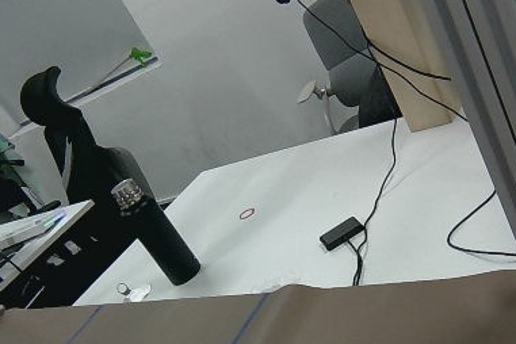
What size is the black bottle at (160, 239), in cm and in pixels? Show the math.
Actual size ≈ 23.3 cm
Edges: (119, 183), (190, 279)
Apparent size = √((190 − 119)² + (279 − 183)²) = 119 px
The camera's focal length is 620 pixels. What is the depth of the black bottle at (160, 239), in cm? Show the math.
Distance = focal length × actual size / apparent size = 620 × 23.3 / 119 = 121.4 cm
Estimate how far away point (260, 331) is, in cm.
78.2
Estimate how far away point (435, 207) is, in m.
1.017
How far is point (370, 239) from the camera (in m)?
1.043
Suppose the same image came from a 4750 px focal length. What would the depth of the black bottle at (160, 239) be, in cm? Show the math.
Distance = focal length × actual size / apparent size = 4750 × 23.3 / 119 = 930.0 cm
